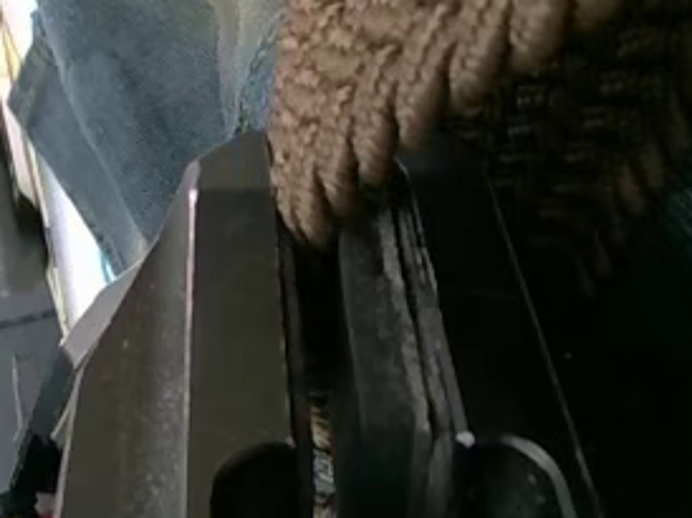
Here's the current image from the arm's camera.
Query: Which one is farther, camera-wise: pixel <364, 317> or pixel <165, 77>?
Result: Pixel <165, 77>, it's more distant.
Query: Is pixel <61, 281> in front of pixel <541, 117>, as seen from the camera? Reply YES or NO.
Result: NO
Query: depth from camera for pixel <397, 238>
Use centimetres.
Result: 7.3 cm from the camera.
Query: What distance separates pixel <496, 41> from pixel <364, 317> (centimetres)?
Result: Around 2.0 cm.
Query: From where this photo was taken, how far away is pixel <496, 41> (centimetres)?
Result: Maybe 6.0 cm.
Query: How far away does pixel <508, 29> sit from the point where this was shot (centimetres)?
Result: I'd say 6.0 cm.
